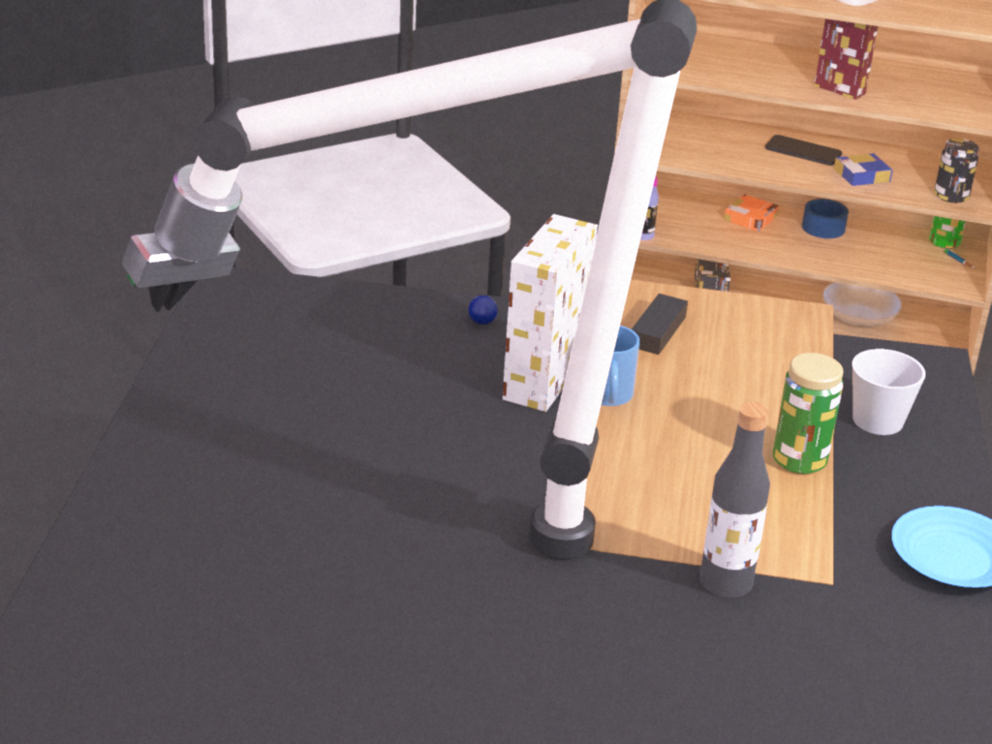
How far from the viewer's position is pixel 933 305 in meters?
3.871

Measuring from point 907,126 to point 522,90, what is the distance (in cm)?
218.2

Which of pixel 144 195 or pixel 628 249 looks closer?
pixel 628 249

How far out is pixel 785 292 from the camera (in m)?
3.894

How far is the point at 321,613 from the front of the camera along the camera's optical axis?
1855mm

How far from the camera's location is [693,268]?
396.1cm

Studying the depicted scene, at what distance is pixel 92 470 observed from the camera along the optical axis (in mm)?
2047

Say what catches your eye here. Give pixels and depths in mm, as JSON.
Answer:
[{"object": "box", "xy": [545, 310], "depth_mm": 2120}, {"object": "ball", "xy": [482, 309], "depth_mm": 2344}]

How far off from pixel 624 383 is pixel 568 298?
0.447 feet

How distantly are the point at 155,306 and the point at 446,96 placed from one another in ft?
1.444

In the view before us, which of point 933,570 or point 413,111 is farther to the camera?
point 933,570

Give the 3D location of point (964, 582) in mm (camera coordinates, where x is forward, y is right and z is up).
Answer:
(1934, 524, -236)

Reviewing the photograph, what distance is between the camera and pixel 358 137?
14.693 feet

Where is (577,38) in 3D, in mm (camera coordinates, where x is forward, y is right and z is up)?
(1643, 78, 317)

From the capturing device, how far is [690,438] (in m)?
2.165

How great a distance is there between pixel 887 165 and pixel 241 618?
7.185 feet

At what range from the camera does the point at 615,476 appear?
209.0 centimetres

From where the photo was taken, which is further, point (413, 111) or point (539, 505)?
point (539, 505)
